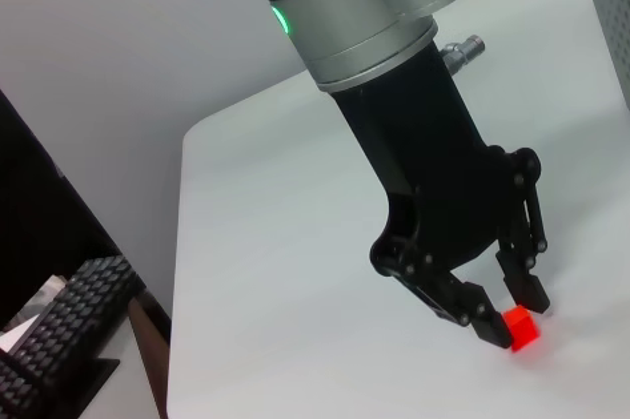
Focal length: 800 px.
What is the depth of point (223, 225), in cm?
62.0
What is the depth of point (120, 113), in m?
0.810
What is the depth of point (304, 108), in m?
0.739
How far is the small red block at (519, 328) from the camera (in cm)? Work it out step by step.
True size ≈ 2.1 cm
Edge pixels: (510, 309), (528, 345)
Apparent size = √((528 − 510)² + (345 − 309)²) = 40 px
Depth = focal length × true size / apparent size = 800 × 2.1 / 40 = 42.0 cm
